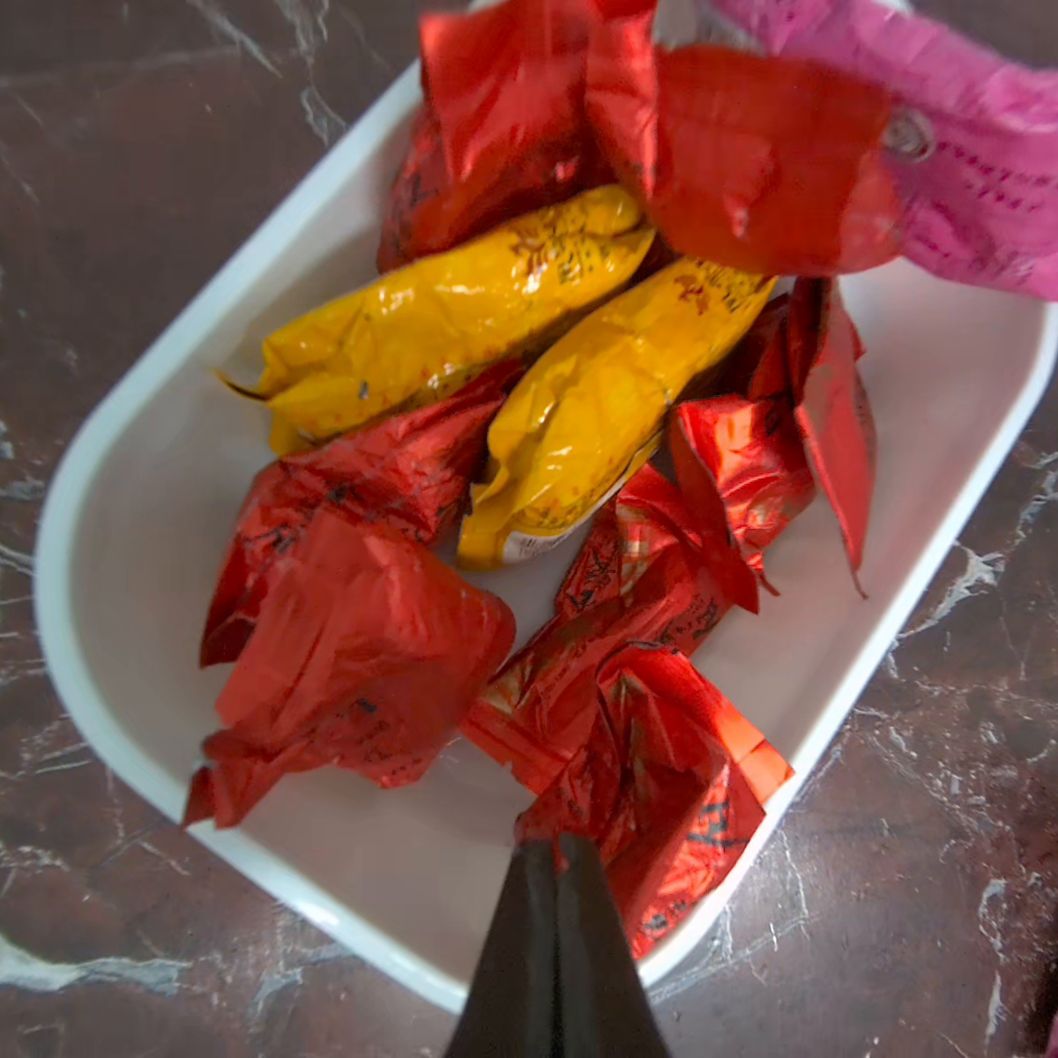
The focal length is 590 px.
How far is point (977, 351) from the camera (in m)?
0.175
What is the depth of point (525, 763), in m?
0.160
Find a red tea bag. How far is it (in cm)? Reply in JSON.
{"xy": [379, 644], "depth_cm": 10.8}
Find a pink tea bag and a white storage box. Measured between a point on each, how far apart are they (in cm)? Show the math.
Pink tea bag: pixel (1031, 160), depth ≈ 12.1 cm
White storage box: pixel (385, 865), depth ≈ 13.7 cm
Offset across the image ≈ 19.9 cm
Depth offset = 13.7 − 12.1 = 1.6 cm
Distance = √(offset across the image² + depth offset²) = √(19.9² + 1.6²) = 20.0 cm
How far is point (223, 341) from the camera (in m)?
0.120
